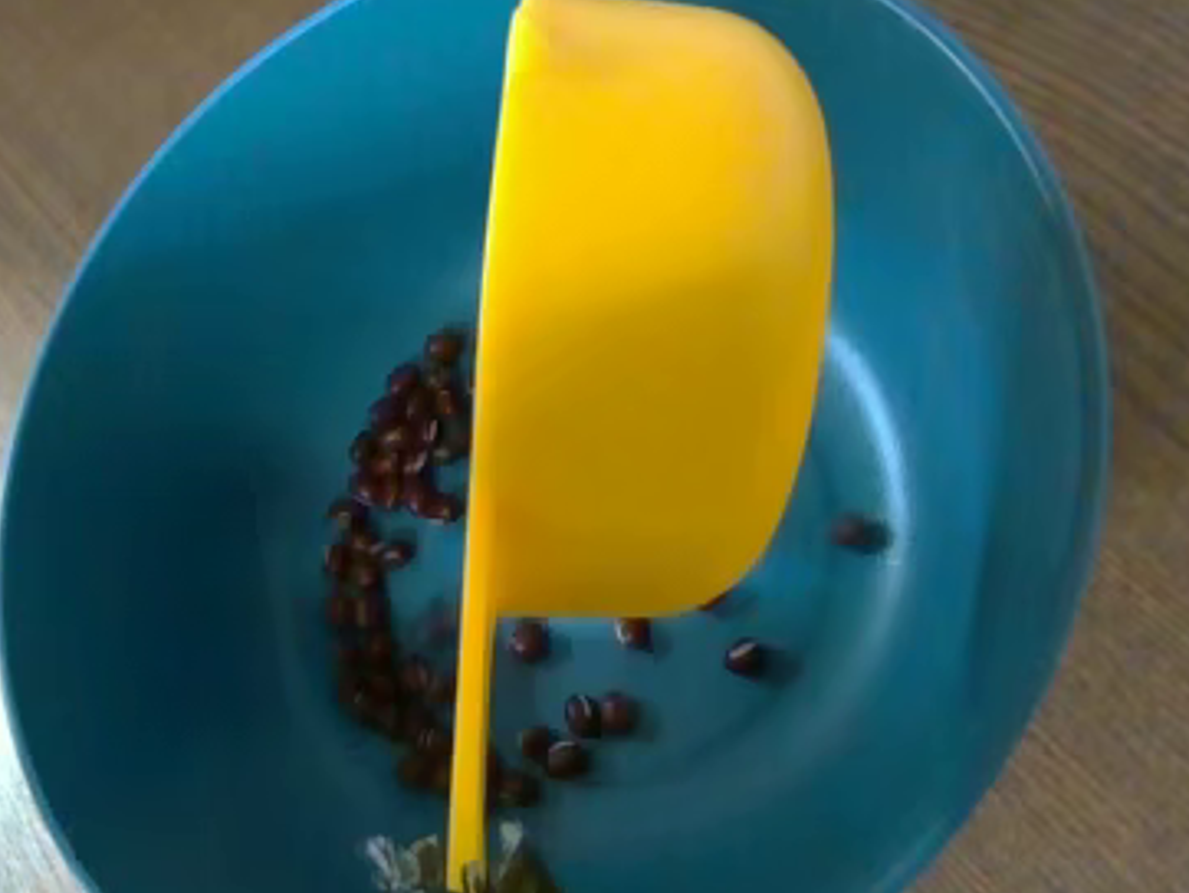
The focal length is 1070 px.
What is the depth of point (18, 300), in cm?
36.2
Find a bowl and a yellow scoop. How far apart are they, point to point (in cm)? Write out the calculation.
Bowl: at (280, 264), depth ≈ 21.4 cm
Yellow scoop: at (661, 195), depth ≈ 9.8 cm
Gap in the image plane ≈ 6.1 cm
Depth gap = 21.4 - 9.8 = 11.6 cm
Distance = √(gap in the image plane² + depth gap²) = √(6.1² + 11.6²) = 13.1 cm
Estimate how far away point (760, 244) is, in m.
0.10
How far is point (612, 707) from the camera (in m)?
0.19
